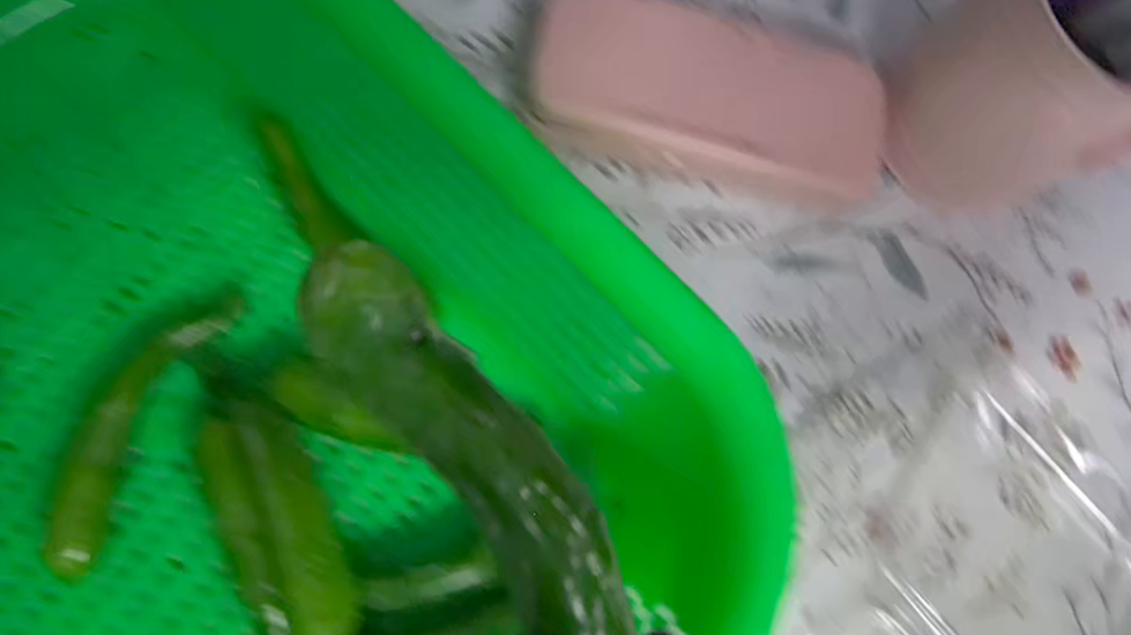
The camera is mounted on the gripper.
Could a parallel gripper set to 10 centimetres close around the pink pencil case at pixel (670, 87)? Yep
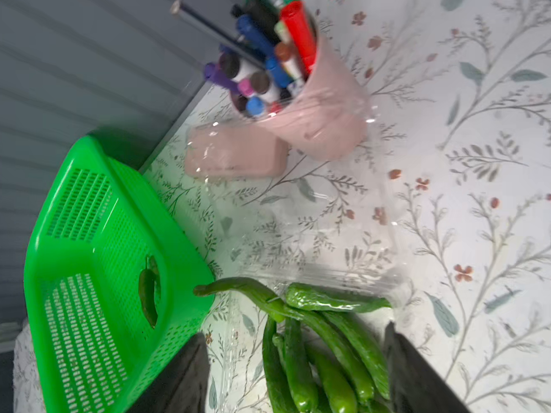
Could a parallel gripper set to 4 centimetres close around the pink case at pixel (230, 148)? Nope
